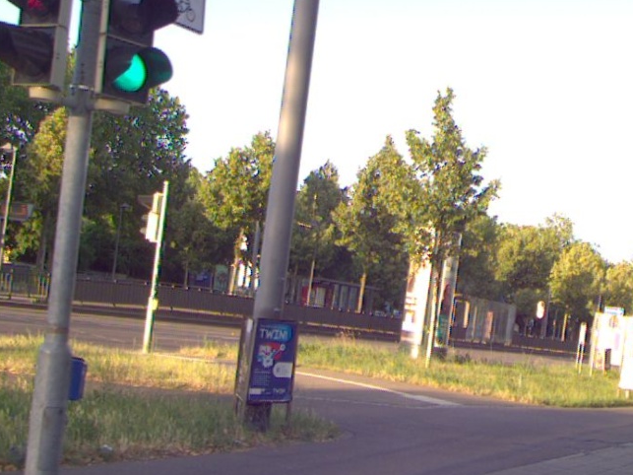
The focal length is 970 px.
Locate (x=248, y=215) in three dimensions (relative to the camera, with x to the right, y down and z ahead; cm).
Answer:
(-269, -83, 4061)

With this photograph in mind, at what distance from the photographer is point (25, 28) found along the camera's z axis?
4.81 metres

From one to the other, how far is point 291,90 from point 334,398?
589 centimetres

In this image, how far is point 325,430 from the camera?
37.1 ft

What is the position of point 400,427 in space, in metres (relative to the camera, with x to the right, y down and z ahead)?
(1.14, 2.46, 12.93)

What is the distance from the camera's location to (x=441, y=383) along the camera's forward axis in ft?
67.1

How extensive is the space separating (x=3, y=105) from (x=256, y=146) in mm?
29692

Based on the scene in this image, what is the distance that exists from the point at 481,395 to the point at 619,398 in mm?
7448

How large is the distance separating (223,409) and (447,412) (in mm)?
5073

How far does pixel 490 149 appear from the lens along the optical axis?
25.4 metres

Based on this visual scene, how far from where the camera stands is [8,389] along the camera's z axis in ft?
36.4

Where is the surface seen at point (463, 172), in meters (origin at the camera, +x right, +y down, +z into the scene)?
(3.75, -1.56, 24.53)

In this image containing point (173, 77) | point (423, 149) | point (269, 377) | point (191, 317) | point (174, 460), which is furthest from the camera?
point (191, 317)

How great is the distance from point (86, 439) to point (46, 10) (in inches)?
188

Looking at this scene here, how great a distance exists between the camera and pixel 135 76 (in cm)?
478

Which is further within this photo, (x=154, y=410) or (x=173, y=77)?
(x=154, y=410)

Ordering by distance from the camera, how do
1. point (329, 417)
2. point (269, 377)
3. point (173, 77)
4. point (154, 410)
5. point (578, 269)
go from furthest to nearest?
1. point (578, 269)
2. point (329, 417)
3. point (154, 410)
4. point (269, 377)
5. point (173, 77)

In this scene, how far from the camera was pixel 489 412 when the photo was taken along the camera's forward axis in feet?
53.8

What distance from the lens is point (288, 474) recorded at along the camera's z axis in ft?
28.0

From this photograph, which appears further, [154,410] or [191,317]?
[191,317]

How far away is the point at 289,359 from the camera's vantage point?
10.8 metres

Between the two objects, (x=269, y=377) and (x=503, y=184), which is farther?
(x=503, y=184)

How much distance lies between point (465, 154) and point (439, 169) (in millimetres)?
1020
